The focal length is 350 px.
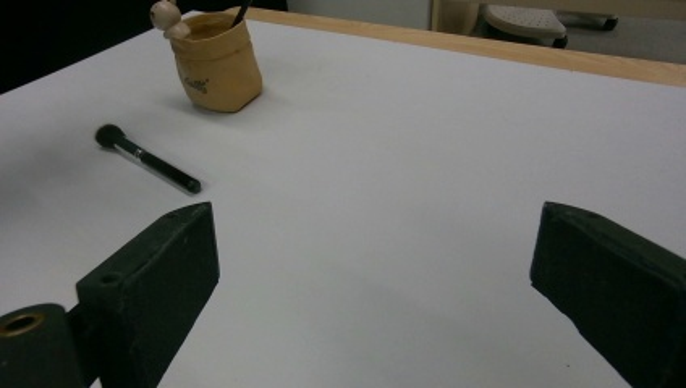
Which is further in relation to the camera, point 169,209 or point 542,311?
point 169,209

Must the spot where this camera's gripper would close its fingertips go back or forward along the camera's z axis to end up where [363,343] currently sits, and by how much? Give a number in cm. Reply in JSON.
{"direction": "forward", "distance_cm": 7.2}

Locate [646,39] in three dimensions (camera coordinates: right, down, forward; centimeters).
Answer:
(139.7, -70.9, 160.7)

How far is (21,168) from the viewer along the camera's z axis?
0.333m

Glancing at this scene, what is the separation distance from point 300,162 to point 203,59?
0.449ft

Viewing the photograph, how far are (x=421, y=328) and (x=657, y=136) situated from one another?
250 millimetres

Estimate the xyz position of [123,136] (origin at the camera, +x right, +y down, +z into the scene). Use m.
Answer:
(-0.210, -0.055, 0.336)

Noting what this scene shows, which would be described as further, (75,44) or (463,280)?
(75,44)

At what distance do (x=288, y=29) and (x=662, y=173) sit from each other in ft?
1.524

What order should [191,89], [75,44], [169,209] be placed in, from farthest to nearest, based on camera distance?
[75,44] > [191,89] > [169,209]

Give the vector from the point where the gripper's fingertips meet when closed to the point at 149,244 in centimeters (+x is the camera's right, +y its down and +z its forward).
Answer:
(-4.9, 0.4, -4.0)

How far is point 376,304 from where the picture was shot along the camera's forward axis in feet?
0.654

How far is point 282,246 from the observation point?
0.772 ft

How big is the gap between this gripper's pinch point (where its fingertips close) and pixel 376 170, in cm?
16.9

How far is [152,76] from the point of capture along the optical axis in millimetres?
448

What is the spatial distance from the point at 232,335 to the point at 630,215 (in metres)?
0.256

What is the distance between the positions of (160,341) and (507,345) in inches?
6.58

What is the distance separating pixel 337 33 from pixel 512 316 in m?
0.426

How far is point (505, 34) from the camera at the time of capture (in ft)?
5.739

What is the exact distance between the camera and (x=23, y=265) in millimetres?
247

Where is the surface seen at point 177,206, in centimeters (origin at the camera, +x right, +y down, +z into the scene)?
(-12.9, 1.0, 27.3)

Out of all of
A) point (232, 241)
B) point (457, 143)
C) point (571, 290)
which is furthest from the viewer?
point (457, 143)

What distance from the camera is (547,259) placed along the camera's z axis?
8.5cm

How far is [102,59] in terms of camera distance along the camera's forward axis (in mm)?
514

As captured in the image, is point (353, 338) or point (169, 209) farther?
point (169, 209)

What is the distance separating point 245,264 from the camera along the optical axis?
0.749 ft

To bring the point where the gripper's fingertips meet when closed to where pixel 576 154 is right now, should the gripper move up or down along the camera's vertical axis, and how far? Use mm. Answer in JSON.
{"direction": "up", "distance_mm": 37}
